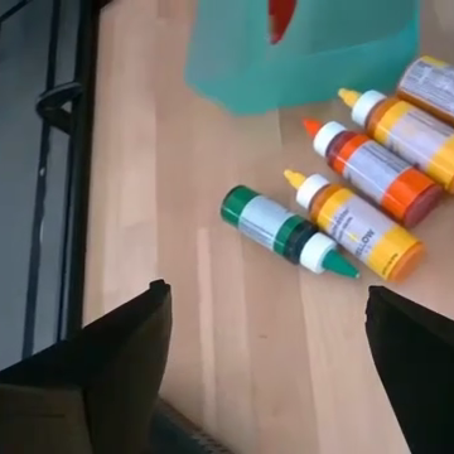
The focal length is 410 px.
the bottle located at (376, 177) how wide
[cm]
About 3.4cm, judging by the image.
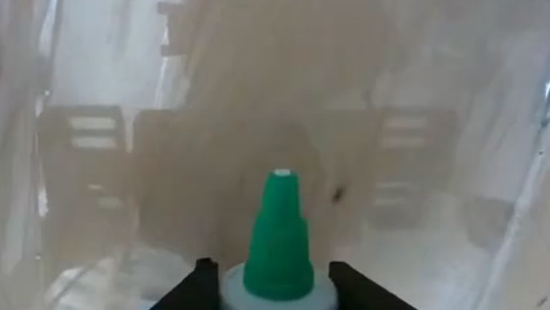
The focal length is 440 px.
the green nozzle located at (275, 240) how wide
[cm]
About 1.1cm, judging by the image.
